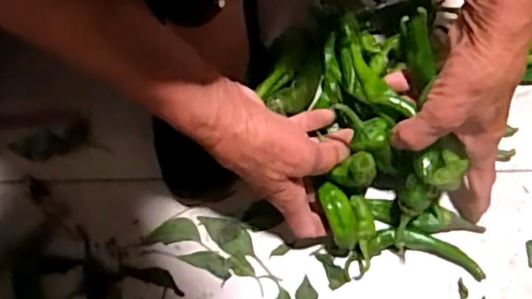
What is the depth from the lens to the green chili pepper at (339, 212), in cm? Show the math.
Opposite edges: (327, 181), (352, 250)
Real size across the line of sight ≈ 5.5 cm
Apparent size = √((352 − 327)² + (250 − 181)²) = 73 px
Focal length ≈ 600 px
Depth = focal length × real size / apparent size = 600 × 5.5 / 73 = 45.2 cm
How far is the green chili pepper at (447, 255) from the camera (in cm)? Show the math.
Opposite edges: (400, 238), (485, 274)
Real size across the line of sight ≈ 7.4 cm
Apparent size = √((485 − 400)² + (274 − 238)²) = 92 px
Depth = focal length × real size / apparent size = 600 × 7.4 / 92 = 48.3 cm
